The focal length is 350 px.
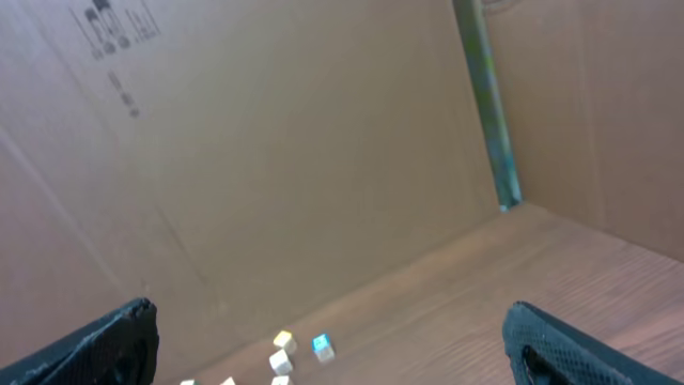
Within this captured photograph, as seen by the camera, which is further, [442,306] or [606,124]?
[442,306]

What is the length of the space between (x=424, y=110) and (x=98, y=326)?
706 millimetres

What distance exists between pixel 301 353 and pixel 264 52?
560 millimetres

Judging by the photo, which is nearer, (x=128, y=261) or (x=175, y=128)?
(x=175, y=128)

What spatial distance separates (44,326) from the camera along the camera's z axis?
64.7 cm

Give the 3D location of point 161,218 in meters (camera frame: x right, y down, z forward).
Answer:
(-0.327, 0.051, 0.639)

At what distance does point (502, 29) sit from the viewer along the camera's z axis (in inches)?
25.58

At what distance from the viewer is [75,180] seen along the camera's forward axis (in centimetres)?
58.4

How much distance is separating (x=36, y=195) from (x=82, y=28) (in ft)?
0.936

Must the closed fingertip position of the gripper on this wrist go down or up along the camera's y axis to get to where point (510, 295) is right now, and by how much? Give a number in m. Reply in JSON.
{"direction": "down", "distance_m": 0.146}

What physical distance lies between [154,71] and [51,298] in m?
0.462

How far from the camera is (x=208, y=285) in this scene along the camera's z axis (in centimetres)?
69.8

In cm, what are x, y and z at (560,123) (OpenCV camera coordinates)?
(40.2, -12.3, 62.3)

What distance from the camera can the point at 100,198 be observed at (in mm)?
602

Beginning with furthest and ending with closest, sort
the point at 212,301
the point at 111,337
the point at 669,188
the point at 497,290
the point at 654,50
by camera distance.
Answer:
the point at 212,301 → the point at 497,290 → the point at 669,188 → the point at 654,50 → the point at 111,337

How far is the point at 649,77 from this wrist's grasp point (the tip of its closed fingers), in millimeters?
573

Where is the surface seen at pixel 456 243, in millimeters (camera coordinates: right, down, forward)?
(266, 118, 782)

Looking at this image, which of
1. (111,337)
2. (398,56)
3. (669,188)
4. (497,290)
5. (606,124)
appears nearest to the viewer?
(111,337)

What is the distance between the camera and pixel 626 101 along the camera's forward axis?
0.493 meters

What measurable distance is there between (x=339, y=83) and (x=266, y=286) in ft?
1.433

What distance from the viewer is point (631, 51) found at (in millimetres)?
459

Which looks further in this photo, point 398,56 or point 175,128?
point 398,56

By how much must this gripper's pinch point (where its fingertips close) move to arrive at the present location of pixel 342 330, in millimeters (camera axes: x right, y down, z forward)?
(7, 241, 588)

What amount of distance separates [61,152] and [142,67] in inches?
7.68

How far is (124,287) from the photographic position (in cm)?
65.8

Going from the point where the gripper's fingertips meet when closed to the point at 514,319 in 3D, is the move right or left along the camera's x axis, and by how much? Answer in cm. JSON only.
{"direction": "right", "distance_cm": 4.7}

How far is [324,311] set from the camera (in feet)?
2.477
